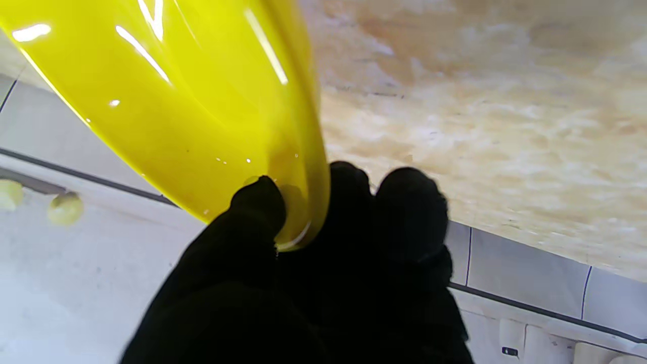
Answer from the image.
- the spot at (599, 137) or the spot at (478, 190) farther away: spot at (478, 190)
- Euclidean the spot at (104, 85)–the spot at (21, 164) (cm): 34.4
- depth of the spot at (21, 164) (cm): 34.7
- the spot at (84, 160) vs the spot at (323, 35) closest: spot at (323, 35)
